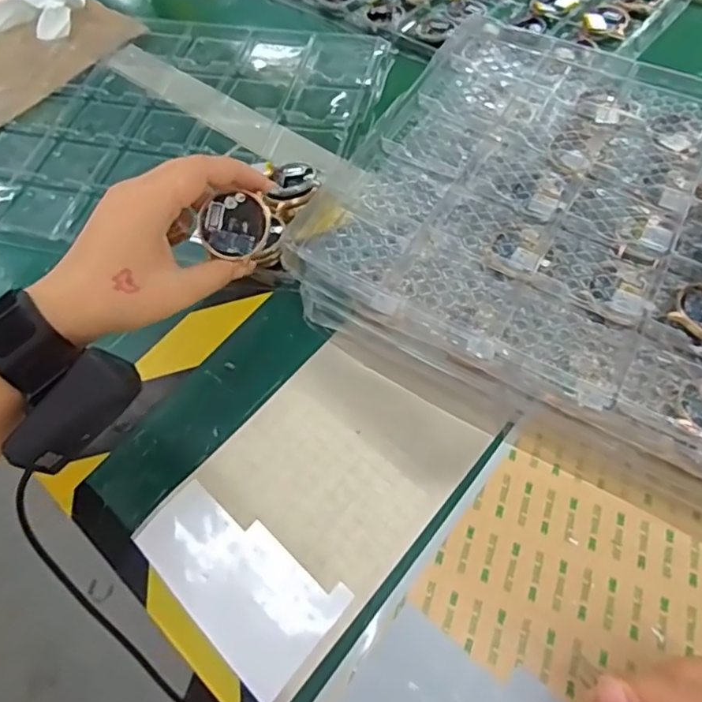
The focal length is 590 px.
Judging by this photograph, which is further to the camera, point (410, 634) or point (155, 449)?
point (155, 449)

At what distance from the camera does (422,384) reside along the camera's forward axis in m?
0.41

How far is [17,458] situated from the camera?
1.001ft

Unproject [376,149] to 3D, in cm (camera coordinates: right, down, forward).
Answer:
(1.9, -15.3, 42.6)

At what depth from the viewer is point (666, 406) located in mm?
330

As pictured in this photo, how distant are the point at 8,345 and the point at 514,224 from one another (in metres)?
0.32

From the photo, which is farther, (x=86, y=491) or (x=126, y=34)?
(x=126, y=34)

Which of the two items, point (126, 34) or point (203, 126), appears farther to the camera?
point (126, 34)

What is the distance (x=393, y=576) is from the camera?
0.36 m

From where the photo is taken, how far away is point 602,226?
40.2 centimetres

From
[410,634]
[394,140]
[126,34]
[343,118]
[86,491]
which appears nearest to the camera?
[410,634]

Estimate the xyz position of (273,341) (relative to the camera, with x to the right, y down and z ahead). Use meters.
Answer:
(-0.058, -0.009, 0.434)

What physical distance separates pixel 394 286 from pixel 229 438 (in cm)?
14.9

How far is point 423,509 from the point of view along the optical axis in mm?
374

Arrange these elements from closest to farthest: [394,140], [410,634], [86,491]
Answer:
1. [410,634]
2. [86,491]
3. [394,140]

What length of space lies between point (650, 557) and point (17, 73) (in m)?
0.71

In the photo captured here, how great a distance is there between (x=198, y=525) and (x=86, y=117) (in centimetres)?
42.9

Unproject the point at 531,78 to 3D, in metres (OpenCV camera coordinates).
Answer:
(0.152, -0.232, 0.473)

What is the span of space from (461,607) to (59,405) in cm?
24.1

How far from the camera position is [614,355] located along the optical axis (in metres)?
0.35

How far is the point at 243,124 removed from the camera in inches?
21.06

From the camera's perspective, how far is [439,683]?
1.107 feet

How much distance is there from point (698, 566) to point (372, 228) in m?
0.27
